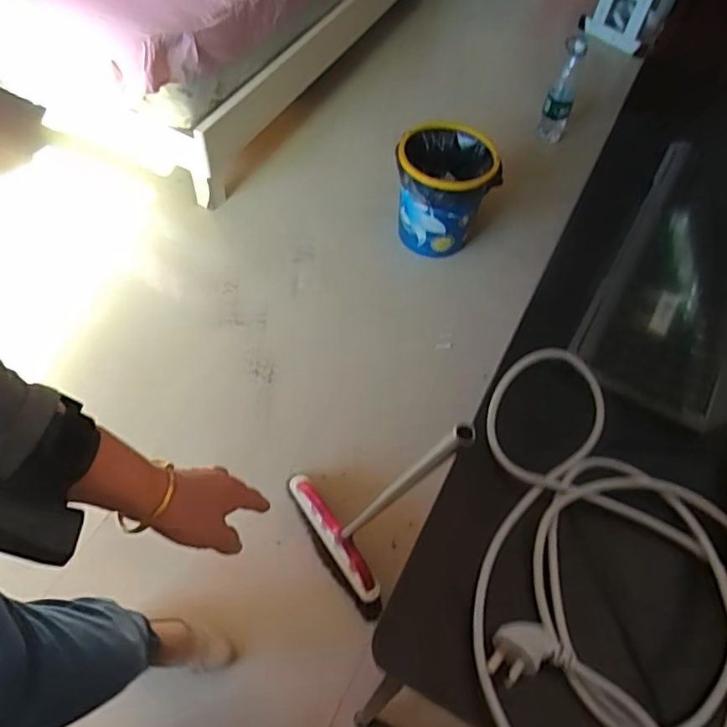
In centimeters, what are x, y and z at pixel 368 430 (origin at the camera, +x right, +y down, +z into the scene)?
(1.1, 16.5, 141.5)

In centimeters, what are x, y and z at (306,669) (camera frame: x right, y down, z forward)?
(-10.7, 57.9, 109.1)

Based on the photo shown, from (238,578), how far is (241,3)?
134.5 cm

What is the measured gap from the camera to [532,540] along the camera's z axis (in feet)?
1.608

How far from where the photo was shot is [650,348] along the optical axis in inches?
23.11

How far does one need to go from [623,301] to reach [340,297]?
995 mm

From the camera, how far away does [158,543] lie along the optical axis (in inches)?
45.63

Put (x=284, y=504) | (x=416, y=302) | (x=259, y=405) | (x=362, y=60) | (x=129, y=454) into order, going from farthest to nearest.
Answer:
(x=362, y=60) → (x=416, y=302) → (x=259, y=405) → (x=284, y=504) → (x=129, y=454)

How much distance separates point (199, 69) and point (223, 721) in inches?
56.14

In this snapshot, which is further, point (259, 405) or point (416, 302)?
point (416, 302)

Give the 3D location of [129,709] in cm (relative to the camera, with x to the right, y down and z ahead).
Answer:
(-41.6, 61.6, 102.6)

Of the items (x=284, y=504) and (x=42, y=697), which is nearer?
(x=42, y=697)

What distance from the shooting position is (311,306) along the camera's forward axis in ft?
4.987

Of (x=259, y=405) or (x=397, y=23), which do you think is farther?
(x=397, y=23)

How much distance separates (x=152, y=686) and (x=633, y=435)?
0.961 meters

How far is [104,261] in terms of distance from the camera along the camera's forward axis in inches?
76.27

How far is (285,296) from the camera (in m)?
1.529

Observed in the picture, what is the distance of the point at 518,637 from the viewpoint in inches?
16.80

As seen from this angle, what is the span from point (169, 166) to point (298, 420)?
886 mm

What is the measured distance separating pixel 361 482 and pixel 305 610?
276 mm

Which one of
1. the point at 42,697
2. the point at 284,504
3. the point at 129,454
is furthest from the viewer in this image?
the point at 284,504

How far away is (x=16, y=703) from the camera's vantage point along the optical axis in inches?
20.72

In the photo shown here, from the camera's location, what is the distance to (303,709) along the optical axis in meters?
1.067
